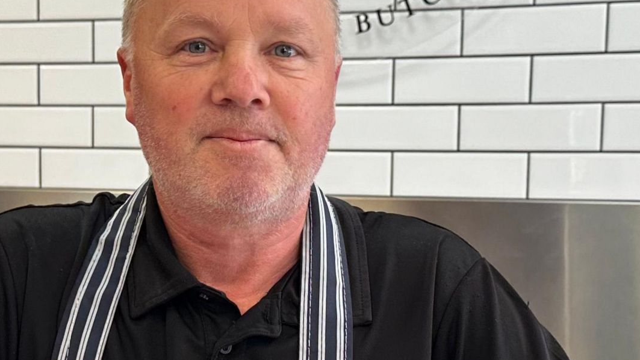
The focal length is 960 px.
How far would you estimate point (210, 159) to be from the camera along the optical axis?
120 cm

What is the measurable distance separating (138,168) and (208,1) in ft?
3.70

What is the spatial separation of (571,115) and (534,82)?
103mm

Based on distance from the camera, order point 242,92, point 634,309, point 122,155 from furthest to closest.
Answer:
point 122,155, point 634,309, point 242,92

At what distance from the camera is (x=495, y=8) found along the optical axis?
206cm

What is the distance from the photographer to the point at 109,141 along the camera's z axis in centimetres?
232

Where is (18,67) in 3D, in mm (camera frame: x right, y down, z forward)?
(-745, -278, 2388)

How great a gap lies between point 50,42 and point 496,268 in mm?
1199

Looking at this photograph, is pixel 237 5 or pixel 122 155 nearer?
pixel 237 5

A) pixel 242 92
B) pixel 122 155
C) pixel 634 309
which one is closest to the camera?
pixel 242 92

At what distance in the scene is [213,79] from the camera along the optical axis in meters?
1.21

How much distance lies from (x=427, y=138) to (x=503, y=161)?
0.17m

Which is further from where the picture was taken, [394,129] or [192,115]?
[394,129]

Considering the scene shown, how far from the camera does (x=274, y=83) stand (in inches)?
47.9

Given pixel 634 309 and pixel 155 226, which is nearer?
pixel 155 226

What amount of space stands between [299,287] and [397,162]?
36.6 inches

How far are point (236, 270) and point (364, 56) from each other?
986 millimetres

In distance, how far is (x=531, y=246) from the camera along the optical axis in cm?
201

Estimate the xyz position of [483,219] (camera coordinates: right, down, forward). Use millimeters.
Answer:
(346, 84, 2041)

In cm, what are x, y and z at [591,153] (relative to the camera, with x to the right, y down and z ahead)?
(56, -5, 200)

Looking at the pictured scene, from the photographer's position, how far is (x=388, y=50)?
2.14 metres

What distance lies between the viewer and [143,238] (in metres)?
1.33

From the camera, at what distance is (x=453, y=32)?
82.3 inches
